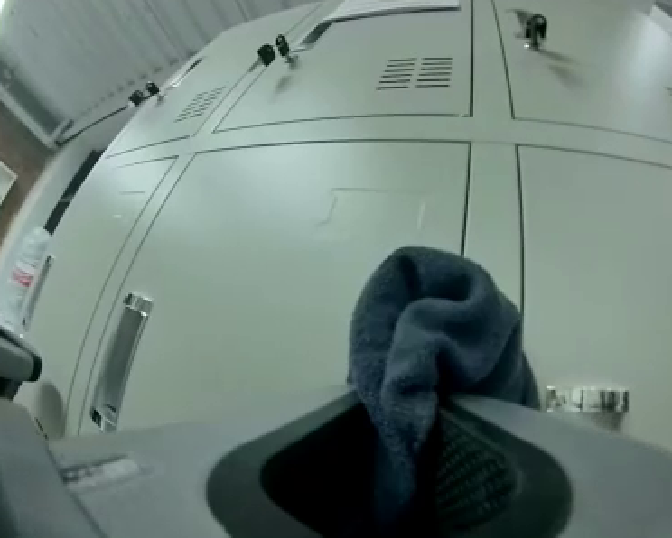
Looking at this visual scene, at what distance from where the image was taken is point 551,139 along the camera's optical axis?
13.6cm

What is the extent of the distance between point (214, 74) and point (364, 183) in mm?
395

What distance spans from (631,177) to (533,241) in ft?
0.31

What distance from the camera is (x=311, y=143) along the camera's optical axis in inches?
8.18

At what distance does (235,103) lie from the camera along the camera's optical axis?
0.953 feet

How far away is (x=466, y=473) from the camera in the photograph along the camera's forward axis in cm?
6.7

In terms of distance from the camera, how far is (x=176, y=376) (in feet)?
0.54

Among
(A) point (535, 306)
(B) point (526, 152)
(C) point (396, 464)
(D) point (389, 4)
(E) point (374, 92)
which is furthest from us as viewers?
(D) point (389, 4)

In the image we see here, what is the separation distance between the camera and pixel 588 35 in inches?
6.61

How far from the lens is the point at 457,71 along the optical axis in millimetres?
195

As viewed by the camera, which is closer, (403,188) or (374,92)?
(403,188)

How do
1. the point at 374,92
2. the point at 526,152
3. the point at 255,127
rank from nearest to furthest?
the point at 526,152, the point at 374,92, the point at 255,127

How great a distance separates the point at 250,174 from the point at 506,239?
19.5 cm

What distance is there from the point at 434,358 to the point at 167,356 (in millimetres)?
171

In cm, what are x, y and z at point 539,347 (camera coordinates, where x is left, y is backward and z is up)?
(-9.0, -10.1, -3.8)

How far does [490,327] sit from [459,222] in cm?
7.0

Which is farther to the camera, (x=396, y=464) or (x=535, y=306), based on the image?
(x=535, y=306)

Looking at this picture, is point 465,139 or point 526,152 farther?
point 465,139

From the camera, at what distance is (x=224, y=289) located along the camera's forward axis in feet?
0.58

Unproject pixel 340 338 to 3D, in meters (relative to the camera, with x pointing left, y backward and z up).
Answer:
(-0.002, -0.137, -0.035)

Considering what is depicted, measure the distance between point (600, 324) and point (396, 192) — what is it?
0.14 m

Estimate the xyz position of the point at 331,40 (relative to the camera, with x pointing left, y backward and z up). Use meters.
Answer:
(0.020, -0.301, 0.304)

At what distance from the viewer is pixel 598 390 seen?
3.23 inches
